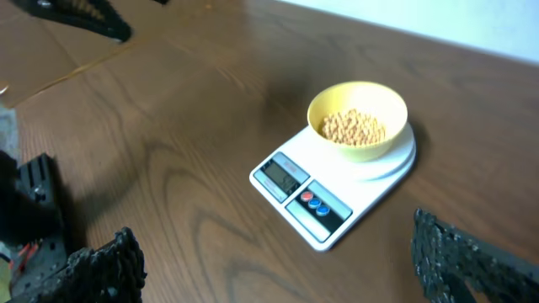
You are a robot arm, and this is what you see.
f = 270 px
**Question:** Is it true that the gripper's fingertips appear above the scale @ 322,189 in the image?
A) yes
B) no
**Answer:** B

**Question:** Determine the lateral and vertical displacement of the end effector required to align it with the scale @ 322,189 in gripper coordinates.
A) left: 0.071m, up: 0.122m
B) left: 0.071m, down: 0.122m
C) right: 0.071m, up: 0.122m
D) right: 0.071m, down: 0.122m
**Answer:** D

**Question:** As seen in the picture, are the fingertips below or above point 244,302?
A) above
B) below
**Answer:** A

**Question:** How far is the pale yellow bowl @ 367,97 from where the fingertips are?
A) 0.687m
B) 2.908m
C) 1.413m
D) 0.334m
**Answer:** D

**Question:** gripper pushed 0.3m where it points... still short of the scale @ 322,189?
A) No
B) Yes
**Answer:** A

